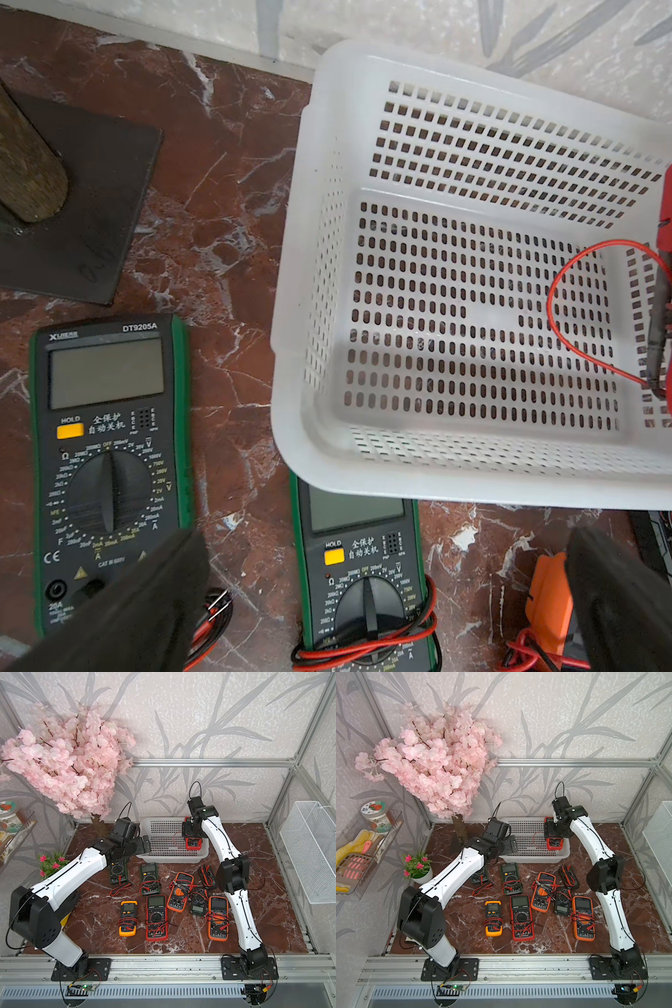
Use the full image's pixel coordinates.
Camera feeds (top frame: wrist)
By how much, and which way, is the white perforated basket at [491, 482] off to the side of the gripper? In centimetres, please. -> Right: 5.6 centimetres.
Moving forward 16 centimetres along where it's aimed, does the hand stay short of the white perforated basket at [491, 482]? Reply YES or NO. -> NO.
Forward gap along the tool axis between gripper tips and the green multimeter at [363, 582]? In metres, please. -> 0.084 metres.
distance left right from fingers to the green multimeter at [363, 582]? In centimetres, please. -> Left: 1.4 centimetres.
